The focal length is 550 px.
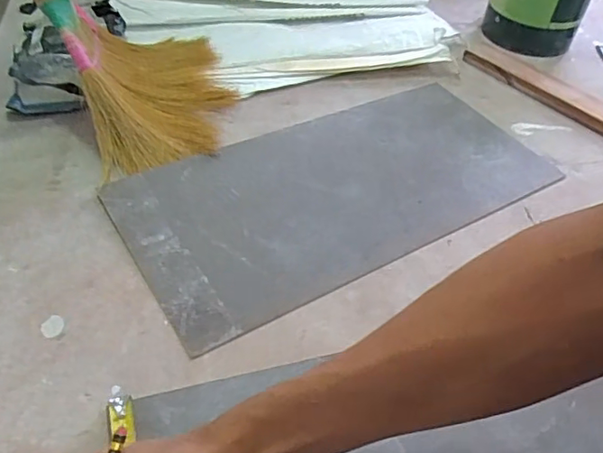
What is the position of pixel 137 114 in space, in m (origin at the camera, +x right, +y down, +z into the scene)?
(-0.205, -0.140, 0.690)

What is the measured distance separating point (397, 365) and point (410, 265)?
312mm

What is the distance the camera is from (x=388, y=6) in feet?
3.331

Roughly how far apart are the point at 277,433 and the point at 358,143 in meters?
0.500

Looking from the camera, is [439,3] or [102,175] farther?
[439,3]

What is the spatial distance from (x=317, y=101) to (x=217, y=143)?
0.613 feet

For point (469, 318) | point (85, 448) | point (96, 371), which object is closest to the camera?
point (469, 318)

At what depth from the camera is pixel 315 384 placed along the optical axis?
0.326 meters

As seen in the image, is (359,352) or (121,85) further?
(121,85)

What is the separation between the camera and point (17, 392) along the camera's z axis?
46.8cm

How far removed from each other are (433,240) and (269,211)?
195 millimetres

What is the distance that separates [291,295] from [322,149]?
24.1 centimetres

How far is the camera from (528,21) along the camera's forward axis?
94.5 centimetres

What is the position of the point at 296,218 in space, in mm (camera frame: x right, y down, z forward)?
(-6, -9, 646)

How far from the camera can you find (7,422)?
450mm

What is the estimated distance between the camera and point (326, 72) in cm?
85.6

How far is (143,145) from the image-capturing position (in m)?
0.670

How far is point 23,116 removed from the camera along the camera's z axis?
716mm

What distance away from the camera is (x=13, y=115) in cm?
71.4

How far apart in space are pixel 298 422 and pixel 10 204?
46.0 centimetres

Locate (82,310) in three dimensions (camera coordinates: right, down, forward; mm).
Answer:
(-211, 81, 532)

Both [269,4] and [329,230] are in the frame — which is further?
[269,4]

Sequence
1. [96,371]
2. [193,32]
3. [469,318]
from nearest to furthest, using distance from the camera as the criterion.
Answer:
[469,318]
[96,371]
[193,32]
